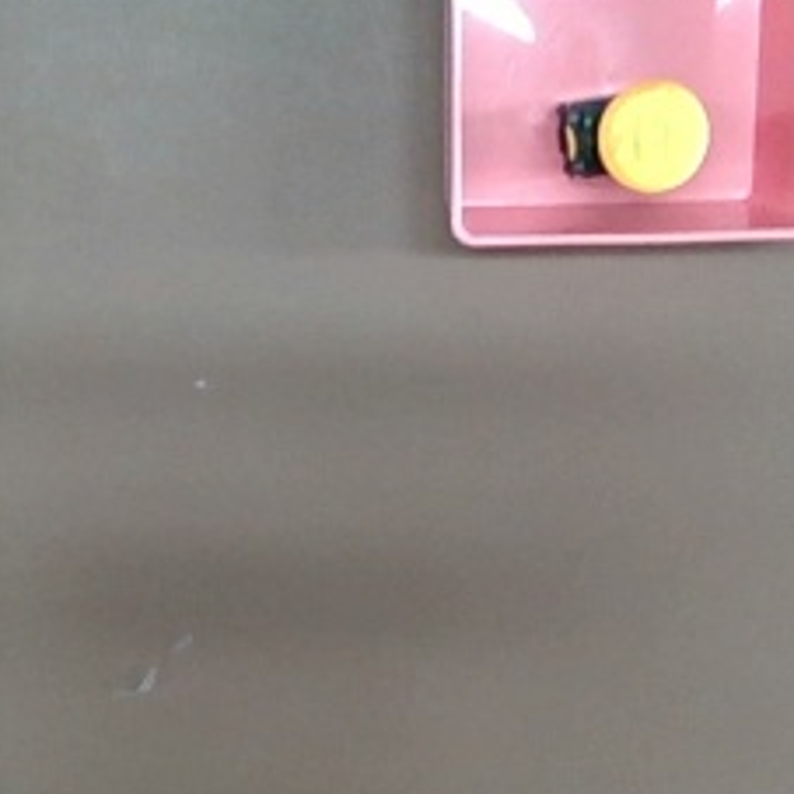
Question: Tell me if the yellow cap would slide into a 1 inch opening without touching the sides.
Answer: No

Question: Which of the pink box and the yellow cap is at the greater distance from the camera? Answer in a sentence.
Answer: Between the pink box and the yellow cap, the greater distance from the camera belongs to the pink box.

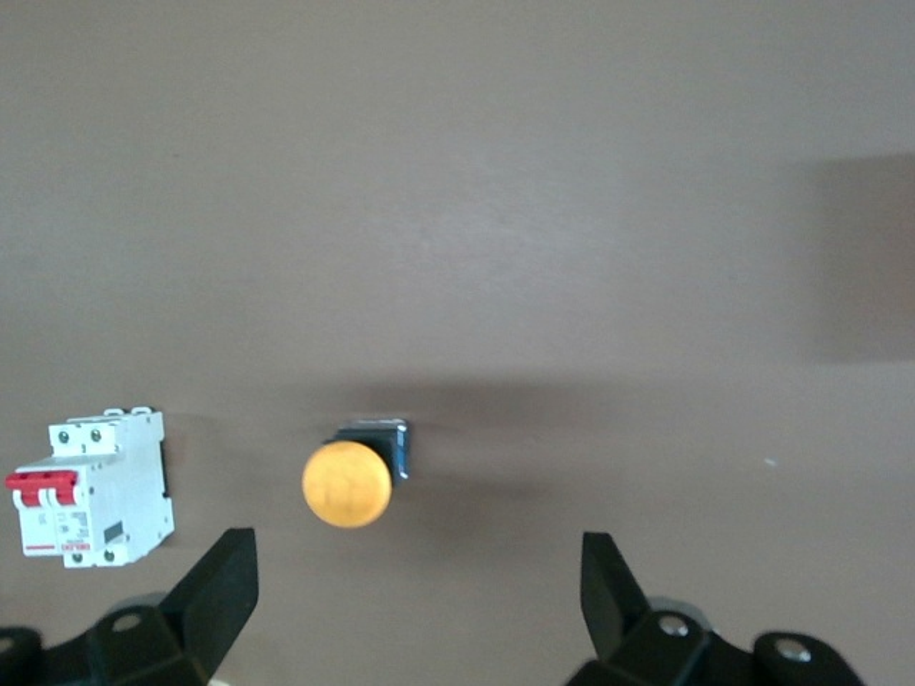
Question: Tell me if the yellow button at <345, 478> would slide into a 3.9 inches opening without touching the sides.
Answer: Yes

